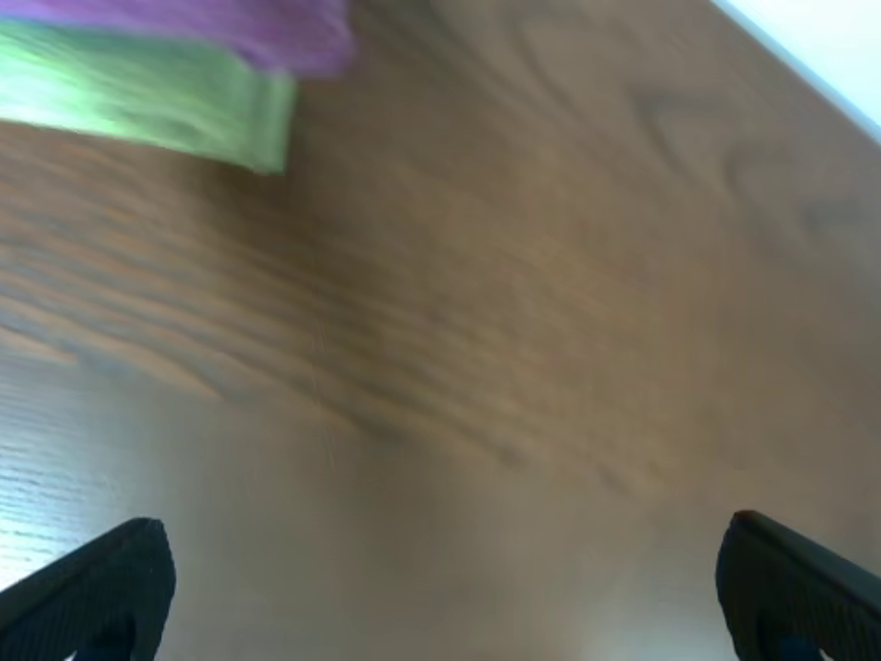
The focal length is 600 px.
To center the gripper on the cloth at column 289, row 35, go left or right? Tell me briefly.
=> Left, that's it.
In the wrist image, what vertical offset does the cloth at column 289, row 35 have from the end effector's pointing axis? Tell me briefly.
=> 0.074 metres up in the tool frame.
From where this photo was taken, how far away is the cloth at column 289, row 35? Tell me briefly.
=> The camera is 0.247 metres from the cloth at column 289, row 35.
